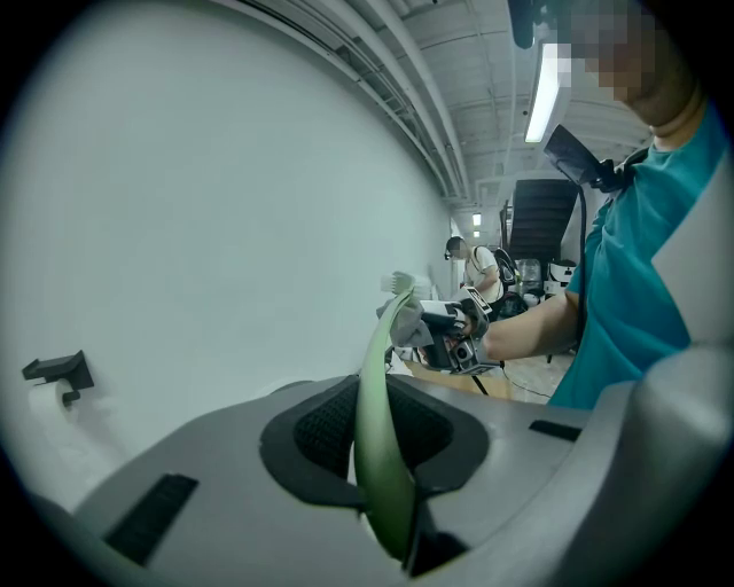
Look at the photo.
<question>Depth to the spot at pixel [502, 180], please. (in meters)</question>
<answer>About 2.136 meters.</answer>
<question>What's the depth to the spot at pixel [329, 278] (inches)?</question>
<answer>About 30.6 inches.</answer>
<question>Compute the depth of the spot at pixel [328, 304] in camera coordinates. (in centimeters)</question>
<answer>About 77.8 centimeters.</answer>
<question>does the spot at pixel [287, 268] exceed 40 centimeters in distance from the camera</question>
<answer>Yes.</answer>
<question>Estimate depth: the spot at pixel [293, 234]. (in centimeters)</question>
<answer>About 61.6 centimeters.</answer>
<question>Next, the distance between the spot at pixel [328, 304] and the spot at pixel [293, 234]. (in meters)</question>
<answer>About 0.340 meters.</answer>
